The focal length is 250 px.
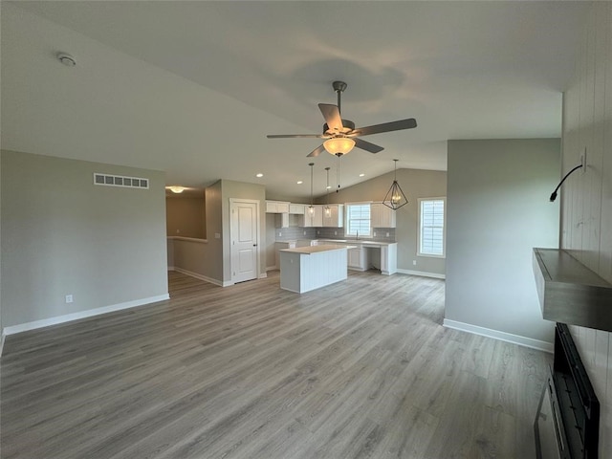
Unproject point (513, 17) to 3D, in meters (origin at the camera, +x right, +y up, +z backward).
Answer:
(1.11, 1.13, -1.34)

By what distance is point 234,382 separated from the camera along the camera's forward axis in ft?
8.15

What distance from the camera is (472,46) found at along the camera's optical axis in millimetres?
1609

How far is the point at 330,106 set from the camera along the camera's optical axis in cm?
192

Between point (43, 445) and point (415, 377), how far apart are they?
308cm

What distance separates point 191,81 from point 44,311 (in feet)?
13.3

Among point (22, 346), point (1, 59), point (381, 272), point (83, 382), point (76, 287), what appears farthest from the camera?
point (381, 272)

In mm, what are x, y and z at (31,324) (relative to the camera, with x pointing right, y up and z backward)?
(-4020, -1391, -3680)

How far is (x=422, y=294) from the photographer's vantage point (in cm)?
535

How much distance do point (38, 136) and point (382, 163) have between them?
625 cm

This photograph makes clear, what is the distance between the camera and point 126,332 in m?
3.60

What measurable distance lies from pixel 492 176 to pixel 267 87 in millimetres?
3055

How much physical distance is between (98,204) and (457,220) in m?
5.72

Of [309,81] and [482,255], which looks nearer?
[309,81]

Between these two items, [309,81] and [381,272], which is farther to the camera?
[381,272]

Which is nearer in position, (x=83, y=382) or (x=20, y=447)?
(x=20, y=447)

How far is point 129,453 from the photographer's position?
172 centimetres

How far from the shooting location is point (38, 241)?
3711 mm

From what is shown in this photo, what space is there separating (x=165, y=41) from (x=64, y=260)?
3.89m

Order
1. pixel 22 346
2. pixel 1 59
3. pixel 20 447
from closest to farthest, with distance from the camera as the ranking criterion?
pixel 20 447, pixel 1 59, pixel 22 346

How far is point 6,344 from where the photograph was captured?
323cm

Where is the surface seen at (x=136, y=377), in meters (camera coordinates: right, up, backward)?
(-1.73, -1.51, -2.57)

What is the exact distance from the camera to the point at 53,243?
383cm
